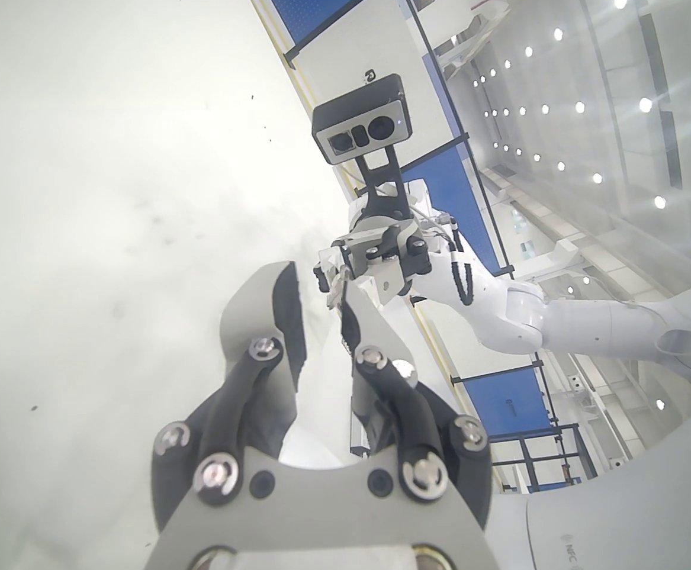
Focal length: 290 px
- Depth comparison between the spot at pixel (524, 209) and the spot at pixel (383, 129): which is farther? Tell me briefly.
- The farther one is the spot at pixel (524, 209).
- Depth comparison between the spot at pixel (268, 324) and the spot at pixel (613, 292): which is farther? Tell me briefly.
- The farther one is the spot at pixel (613, 292).
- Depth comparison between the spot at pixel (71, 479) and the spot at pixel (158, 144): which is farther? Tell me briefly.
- The farther one is the spot at pixel (158, 144).
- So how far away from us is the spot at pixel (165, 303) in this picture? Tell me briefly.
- It's 18.5 centimeters away.
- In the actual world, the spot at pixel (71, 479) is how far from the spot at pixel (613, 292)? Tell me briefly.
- That's roughly 772.6 centimeters.
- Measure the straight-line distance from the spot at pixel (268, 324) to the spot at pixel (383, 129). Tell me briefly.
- approx 17.6 centimeters
